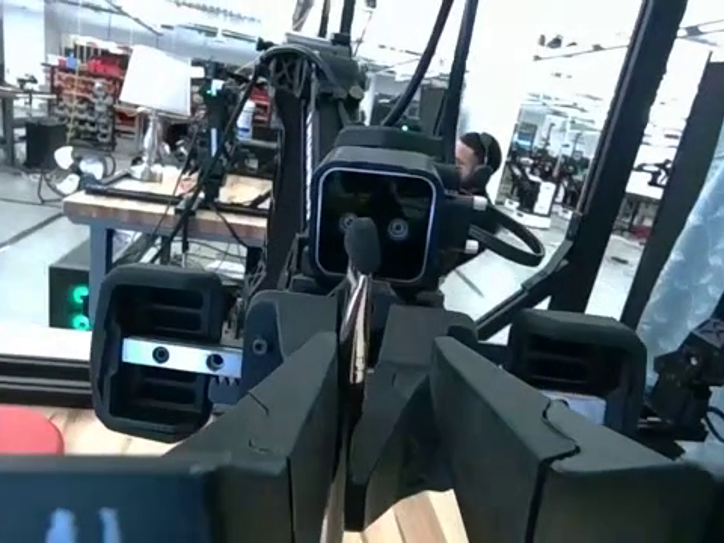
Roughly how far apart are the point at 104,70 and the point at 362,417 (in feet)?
18.65

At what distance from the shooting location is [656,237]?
7.811ft

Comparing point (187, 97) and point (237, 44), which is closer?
point (187, 97)

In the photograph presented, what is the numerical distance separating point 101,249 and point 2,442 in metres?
1.21

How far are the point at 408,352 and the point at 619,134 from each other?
50.8 cm

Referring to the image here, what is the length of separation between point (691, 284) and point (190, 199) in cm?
209.7

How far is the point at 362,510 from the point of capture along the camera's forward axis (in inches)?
4.11

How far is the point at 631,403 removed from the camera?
168 millimetres

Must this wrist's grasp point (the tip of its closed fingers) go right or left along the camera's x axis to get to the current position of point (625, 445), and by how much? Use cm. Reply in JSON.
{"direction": "right", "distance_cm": 2.7}

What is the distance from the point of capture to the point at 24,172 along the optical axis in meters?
4.91

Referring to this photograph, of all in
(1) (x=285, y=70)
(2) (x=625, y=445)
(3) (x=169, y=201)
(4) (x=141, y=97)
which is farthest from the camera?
(4) (x=141, y=97)

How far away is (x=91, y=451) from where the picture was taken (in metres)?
0.47

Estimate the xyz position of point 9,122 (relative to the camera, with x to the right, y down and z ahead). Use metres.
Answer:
(-3.517, -1.483, 4.741)

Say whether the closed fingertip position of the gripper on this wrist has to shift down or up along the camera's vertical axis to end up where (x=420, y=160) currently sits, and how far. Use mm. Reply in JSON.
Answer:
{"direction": "up", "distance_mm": 65}

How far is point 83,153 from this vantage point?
15.178 feet

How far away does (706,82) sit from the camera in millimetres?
2197

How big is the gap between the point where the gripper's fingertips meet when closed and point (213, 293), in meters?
0.10

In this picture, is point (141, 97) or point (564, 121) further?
point (564, 121)

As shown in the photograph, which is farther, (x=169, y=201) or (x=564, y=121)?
(x=564, y=121)

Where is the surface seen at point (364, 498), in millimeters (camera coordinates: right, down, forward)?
(0, 48, 103)

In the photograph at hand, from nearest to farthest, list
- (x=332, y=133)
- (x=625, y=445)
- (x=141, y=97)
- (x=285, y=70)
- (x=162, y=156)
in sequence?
1. (x=625, y=445)
2. (x=332, y=133)
3. (x=285, y=70)
4. (x=141, y=97)
5. (x=162, y=156)

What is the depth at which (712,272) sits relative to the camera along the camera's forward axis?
2085 millimetres

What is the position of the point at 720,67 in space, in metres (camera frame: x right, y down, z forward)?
(1.539, -0.879, 2.132)

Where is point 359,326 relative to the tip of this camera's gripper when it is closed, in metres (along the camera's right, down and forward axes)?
(-0.008, -0.008, 0.003)

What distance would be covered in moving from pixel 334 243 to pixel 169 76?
6.060 feet

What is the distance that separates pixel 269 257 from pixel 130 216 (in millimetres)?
1108

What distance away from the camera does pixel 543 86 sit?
478.4 cm
